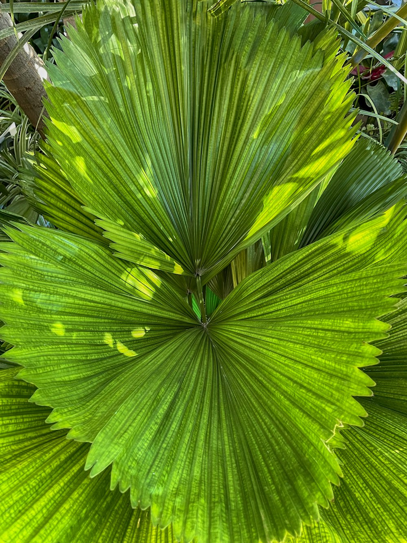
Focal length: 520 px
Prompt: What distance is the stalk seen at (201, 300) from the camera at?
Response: 847mm

